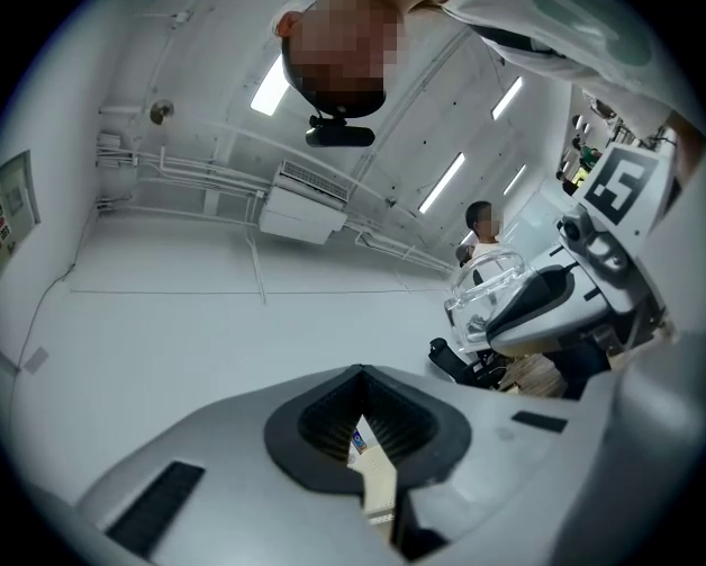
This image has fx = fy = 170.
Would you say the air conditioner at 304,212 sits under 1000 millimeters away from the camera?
No
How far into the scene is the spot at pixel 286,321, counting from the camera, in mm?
That's 1293 millimeters.
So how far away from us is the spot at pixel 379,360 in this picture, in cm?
That's 149.5 centimeters.
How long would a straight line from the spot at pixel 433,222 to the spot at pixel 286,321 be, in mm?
About 4290 millimeters.
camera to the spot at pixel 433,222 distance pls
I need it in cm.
Somewhere near 407.8 centimeters.
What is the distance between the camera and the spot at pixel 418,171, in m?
Somewhere near 2.691 meters.
